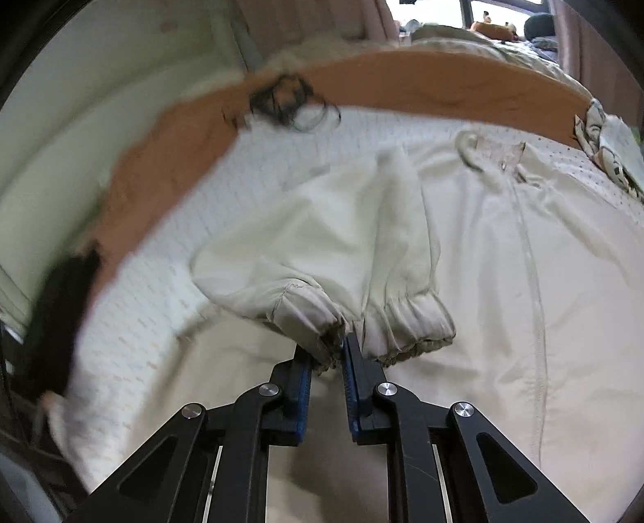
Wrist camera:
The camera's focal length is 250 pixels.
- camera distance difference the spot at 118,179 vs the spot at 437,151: 27.6 centimetres
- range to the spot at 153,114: 78.5 centimetres
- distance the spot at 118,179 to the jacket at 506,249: 100.8 centimetres
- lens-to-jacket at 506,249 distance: 21.6 centimetres
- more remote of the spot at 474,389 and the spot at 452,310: The spot at 452,310
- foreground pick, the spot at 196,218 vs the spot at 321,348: The spot at 321,348
